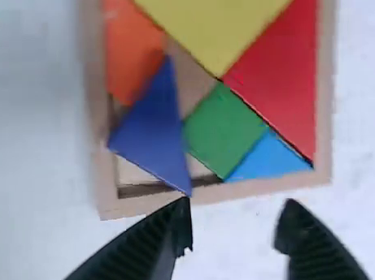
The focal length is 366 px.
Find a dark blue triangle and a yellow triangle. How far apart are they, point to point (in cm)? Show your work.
Dark blue triangle: pixel (152, 124), depth ≈ 16.5 cm
Yellow triangle: pixel (220, 6), depth ≈ 15.5 cm
Gap in the image plane ≈ 5.8 cm
Depth gap = 16.5 − 15.5 = 1.0 cm
Total distance = √(gap in the image plane² + depth gap²) = √(5.8² + 1.0²) = 5.9 cm
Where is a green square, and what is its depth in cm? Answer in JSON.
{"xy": [224, 129], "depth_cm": 17.4}
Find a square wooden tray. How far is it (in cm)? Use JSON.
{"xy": [212, 194], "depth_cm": 17.7}
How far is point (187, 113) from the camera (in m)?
0.17
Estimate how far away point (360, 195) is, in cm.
19.6
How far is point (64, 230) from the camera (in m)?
0.18
